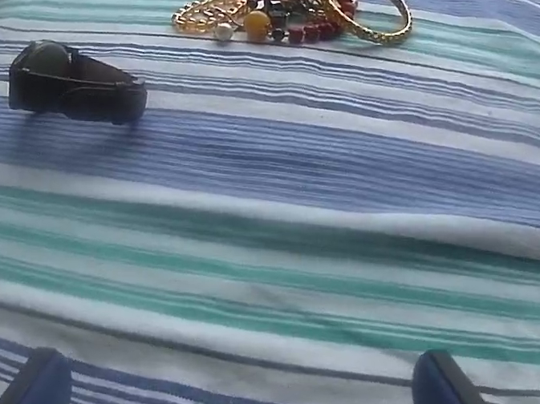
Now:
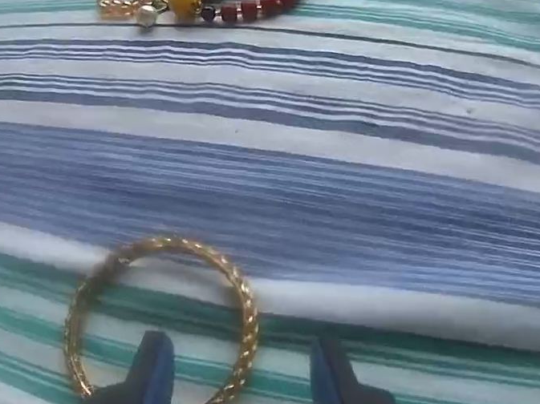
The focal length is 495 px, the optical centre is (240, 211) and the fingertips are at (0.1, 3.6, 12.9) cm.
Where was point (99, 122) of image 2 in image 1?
[197, 105]
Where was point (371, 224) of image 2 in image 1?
[434, 182]
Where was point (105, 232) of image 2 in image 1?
[220, 185]
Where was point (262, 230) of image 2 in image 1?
[355, 182]
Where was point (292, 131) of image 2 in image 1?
[363, 118]
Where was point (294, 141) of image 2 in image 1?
[366, 125]
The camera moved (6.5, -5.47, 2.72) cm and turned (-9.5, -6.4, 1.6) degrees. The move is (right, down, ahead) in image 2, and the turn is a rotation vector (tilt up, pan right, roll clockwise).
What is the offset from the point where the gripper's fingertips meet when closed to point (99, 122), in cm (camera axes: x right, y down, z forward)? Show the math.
In image 1: (197, 105)
Lens distortion: small
With the camera's turn undone = (197, 105) rotated by (9.5, 6.4, -1.6) degrees = (247, 16)
Parallax in x = 247 - 99 = 148 px
Pixels from centre = 247 - 240 = 7 px
Depth = (focal length * move right - pixels from centre * move ahead) / parallax = (495 * 6.5 - 7 * 2.72) / 148 = (3217.5 - 19.04) / 148 = 3198.46 / 148 = 21.6 cm
Right of the camera ~ -6.4 cm
Down from the camera ~ -4.0 cm
Offset = (right, down, depth) - fingertips = (-6.4, -4.0, 21.6) - (0.1, 3.6, 12.9) = (-6.5, -7.6, 8.7) cm
Between the fingers? no
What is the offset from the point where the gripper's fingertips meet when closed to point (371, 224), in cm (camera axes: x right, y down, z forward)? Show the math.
In image 1: (434, 182)
Lens distortion: significant, but it mostly cancels in the depth
With the camera's turn undone = (434, 182) rotated by (9.5, 6.4, -1.6) degrees = (505, 87)
Parallax in y = 87 - 224 = -137 px
Pixels from centre = 87 - 211 = -124 px
Depth = (focal length * move down - pixels from centre * move ahead) / parallax = (495 * (-5.47) - (-124) * 2.72) / (-137) = (-2707.65 - (-337.28)) / (-137) = -2370.37 / (-137) = 17.3 cm
Right of the camera = (x - centre x) * depth / focal length = (371 - 240) * 17.3 / 495 = 4.6 cm
Down from the camera = (y - centre y) * depth / focal length = (224 - 211) * 17.3 / 495 = 0.5 cm
Offset = (right, down, depth) - fingertips = (4.6, 0.5, 17.3) - (0.1, 3.6, 12.9) = (4.5, -3.1, 4.4) cm
Between the fingers? no
